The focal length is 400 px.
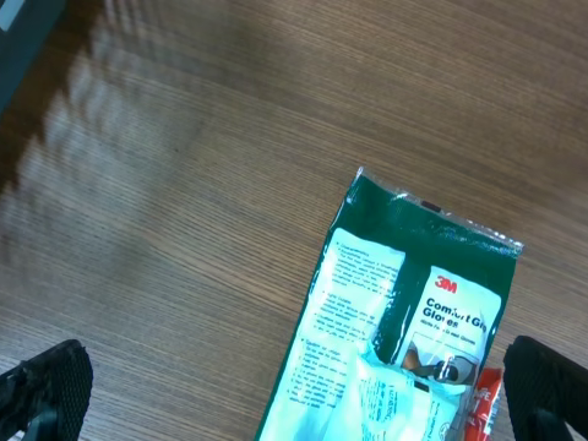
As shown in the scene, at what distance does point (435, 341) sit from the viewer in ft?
0.867

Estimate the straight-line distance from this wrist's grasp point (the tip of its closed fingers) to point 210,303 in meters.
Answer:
0.187

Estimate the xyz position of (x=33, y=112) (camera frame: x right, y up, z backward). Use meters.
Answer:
(-0.187, 0.078, -0.286)

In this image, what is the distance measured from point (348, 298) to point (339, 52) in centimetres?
19.1

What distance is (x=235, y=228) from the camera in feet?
0.924

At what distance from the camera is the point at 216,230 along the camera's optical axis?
0.920 feet

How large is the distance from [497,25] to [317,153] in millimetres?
193

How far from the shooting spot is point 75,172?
0.921 ft

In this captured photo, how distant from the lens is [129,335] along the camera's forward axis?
0.264 meters

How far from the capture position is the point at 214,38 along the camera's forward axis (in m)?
0.307

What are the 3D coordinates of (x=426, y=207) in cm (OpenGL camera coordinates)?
(9.7, 0.9, -28.8)

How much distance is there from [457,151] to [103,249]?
0.269m

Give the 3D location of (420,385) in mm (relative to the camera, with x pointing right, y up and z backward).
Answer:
(75, -97, -232)

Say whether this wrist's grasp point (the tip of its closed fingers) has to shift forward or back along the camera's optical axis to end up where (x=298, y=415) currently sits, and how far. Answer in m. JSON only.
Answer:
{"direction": "forward", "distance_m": 0.149}

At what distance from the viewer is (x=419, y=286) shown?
269mm

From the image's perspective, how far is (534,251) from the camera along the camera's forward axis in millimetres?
295

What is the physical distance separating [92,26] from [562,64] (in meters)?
0.378

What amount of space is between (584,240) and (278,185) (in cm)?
23.8

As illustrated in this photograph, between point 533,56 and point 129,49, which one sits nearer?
point 129,49

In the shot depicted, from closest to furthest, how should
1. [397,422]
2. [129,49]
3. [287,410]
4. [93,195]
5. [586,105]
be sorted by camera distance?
[397,422] → [287,410] → [93,195] → [129,49] → [586,105]

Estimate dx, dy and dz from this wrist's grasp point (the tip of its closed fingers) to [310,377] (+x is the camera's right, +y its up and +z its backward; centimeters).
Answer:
(1.0, -6.5, -15.4)

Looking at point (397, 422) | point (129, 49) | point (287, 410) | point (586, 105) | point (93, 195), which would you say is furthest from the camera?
point (586, 105)

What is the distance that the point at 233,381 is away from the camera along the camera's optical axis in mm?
264

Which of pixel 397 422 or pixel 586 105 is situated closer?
pixel 397 422

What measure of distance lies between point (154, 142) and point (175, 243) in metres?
0.075

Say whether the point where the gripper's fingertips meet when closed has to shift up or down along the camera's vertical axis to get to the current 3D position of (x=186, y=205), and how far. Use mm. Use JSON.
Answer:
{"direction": "up", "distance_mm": 45}

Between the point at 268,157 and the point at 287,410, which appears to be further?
the point at 268,157
